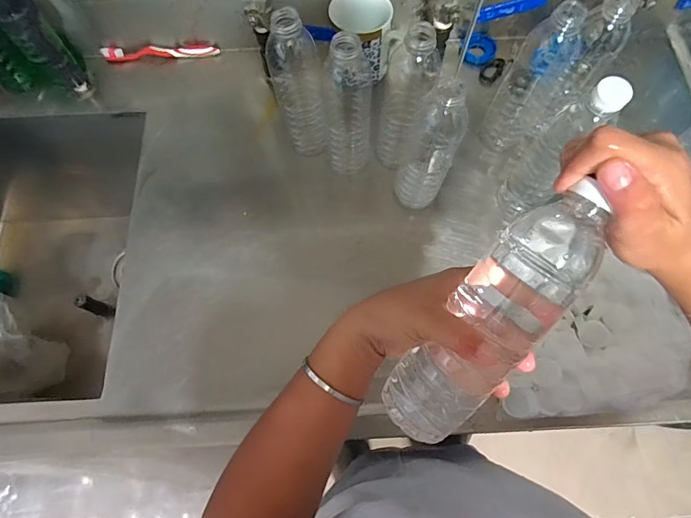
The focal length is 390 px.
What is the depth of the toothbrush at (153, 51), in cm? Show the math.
Opposite edges: (102, 55), (220, 48)
Physical span across the line of sight ≈ 19.7 cm
Apparent span = √((220 − 102)² + (55 − 48)²) = 118 px
Depth = focal length × physical span ÷ apparent span = 390 × 19.7 ÷ 118 = 65.1 cm
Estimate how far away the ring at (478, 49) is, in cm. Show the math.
Opposite edges: (485, 33), (475, 67)
Physical span across the line of sight ≈ 5.8 cm
Apparent span = √((485 − 475)² + (67 − 33)²) = 35 px
Depth = focal length × physical span ÷ apparent span = 390 × 5.8 ÷ 35 = 64.6 cm
